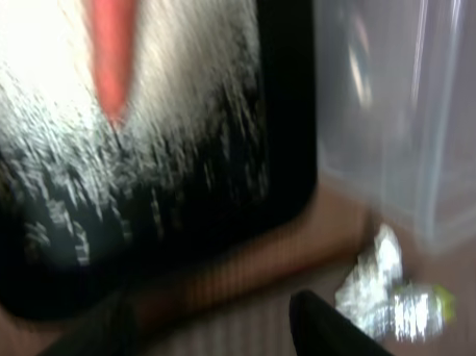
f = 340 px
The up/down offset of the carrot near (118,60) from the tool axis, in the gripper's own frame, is 5cm up.
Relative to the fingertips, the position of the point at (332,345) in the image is lower.
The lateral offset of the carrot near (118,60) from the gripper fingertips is 5cm left.
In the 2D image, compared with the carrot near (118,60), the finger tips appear lower.
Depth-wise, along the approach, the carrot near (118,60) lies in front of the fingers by 11cm.
